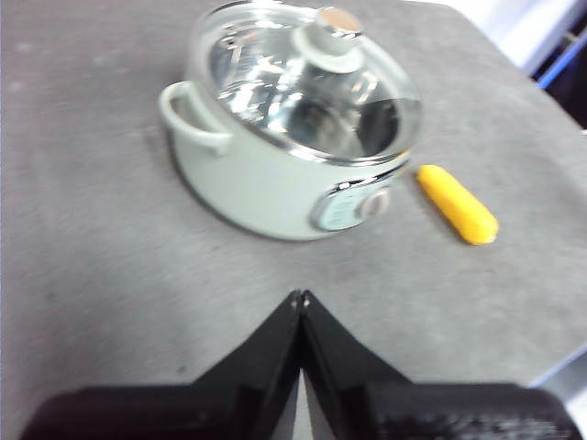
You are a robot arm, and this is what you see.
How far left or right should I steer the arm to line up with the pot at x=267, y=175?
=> 28 millimeters to the left
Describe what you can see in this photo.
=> A pale green pot with a clear lid and a light knob sits on a grey surface, with a yellow object lying near it. The dark jaws of a gripper reach in from the bottom edge. Part of something purple and pale is visible at the top right.
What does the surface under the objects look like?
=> Flat, dark grey and slightly speckled
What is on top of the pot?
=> A clear glass lid
